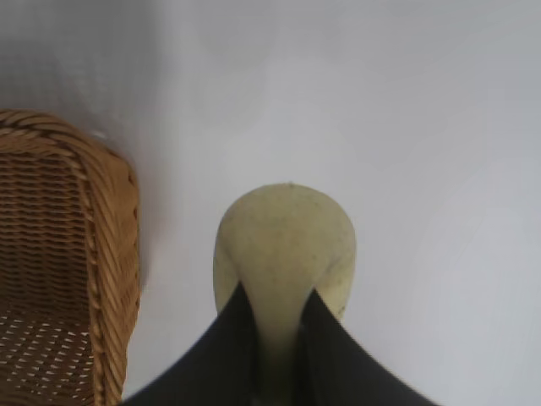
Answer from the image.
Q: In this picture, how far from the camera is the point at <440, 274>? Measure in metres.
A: 0.284 metres.
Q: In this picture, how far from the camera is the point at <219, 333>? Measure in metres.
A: 0.086 metres.
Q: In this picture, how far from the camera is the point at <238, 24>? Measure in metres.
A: 0.274 metres.
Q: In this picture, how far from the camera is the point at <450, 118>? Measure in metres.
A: 0.263 metres.
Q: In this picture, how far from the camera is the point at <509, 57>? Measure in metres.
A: 0.250 metres.
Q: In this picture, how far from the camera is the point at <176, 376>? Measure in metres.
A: 0.071 metres.
